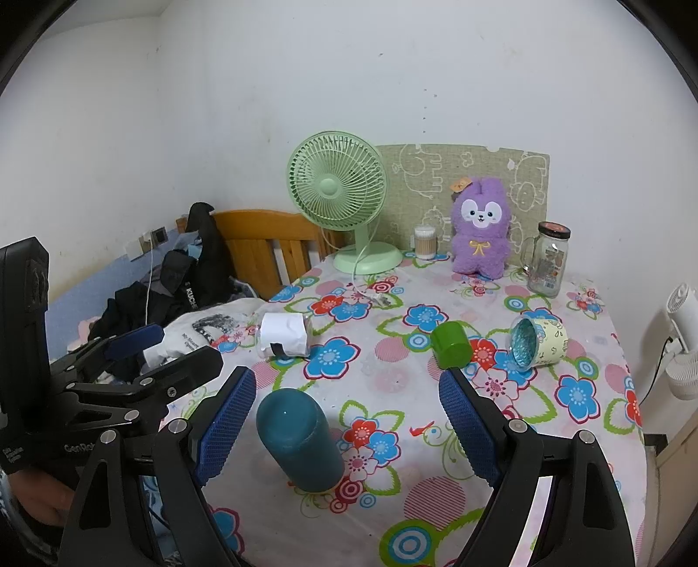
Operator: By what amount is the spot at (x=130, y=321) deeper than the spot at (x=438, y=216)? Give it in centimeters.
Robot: 20.5 cm.
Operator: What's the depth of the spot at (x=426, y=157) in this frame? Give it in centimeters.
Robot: 56.7 cm.
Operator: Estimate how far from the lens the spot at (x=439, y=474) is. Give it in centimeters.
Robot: 21.7 cm.
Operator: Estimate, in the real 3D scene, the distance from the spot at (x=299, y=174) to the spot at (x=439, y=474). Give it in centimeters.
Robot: 56.5 cm.
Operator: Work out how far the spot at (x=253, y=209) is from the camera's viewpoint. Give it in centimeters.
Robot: 89.1 cm.
